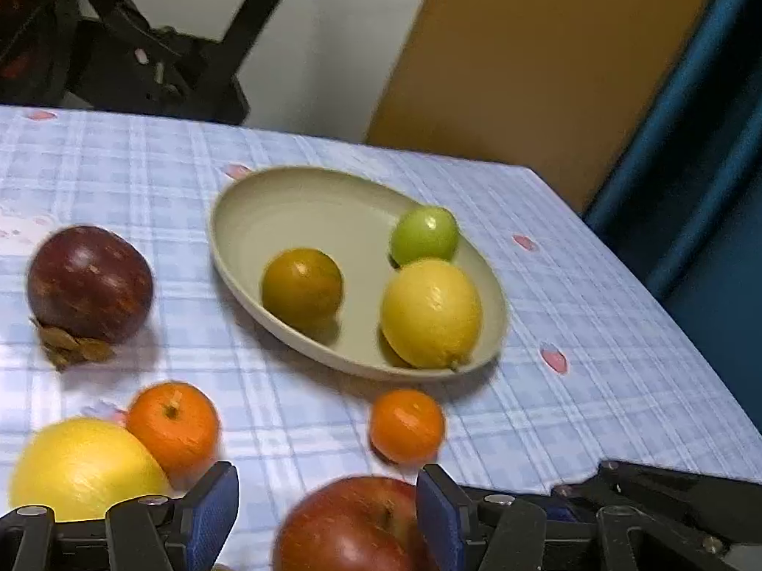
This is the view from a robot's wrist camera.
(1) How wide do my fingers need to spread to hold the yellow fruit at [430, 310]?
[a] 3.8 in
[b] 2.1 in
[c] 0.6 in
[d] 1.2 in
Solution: b
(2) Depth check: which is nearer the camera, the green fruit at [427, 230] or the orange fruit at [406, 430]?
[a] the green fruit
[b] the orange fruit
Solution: b
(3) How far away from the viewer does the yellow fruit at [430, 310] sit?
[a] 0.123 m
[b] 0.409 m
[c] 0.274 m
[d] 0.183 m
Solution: c
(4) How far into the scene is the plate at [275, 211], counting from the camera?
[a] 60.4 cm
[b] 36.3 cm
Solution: b
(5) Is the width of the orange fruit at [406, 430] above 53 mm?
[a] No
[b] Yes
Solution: a
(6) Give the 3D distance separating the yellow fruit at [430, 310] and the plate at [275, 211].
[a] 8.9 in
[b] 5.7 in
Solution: b
